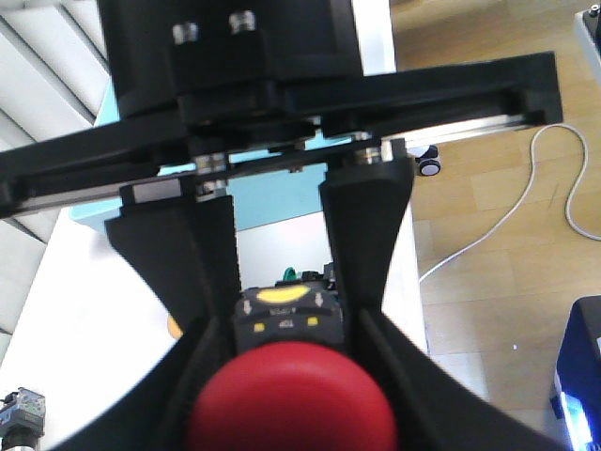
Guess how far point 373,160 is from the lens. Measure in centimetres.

11.1 cm

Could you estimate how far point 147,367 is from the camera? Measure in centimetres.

45.6 cm

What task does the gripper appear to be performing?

The gripper appears to be grasping or holding a small object between its two fingers.

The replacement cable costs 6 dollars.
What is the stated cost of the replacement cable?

6 dollars

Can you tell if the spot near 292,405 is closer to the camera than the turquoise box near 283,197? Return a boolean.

true

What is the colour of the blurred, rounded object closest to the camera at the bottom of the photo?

The blurred object closest to the camera is red.

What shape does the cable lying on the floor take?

The cable lies in a curved, looping line.

